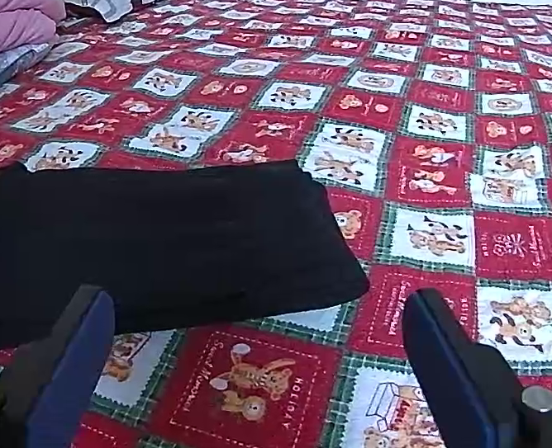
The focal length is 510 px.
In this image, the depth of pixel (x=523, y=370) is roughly 29.3 centimeters.
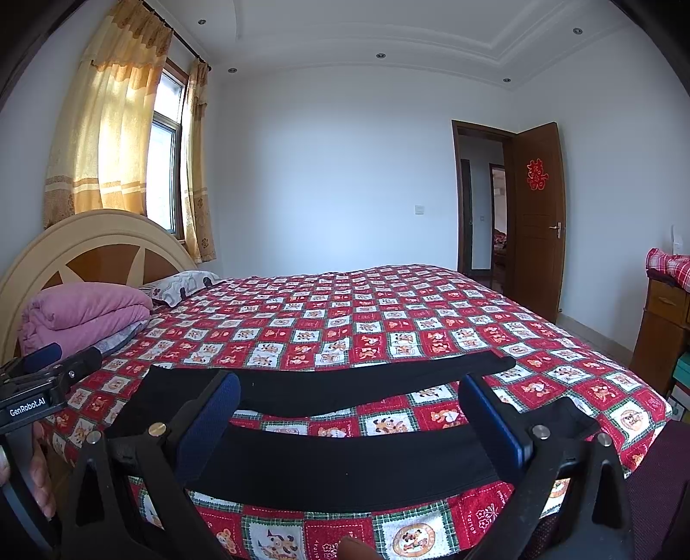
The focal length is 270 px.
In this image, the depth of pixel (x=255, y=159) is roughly 224.3 centimeters.
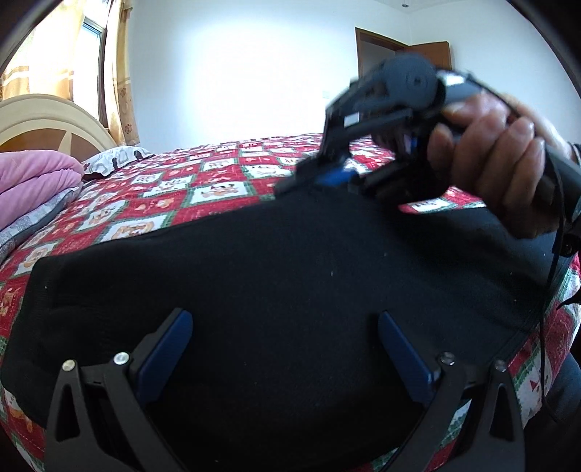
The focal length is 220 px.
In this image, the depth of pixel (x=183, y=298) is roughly 10.5 centimeters.
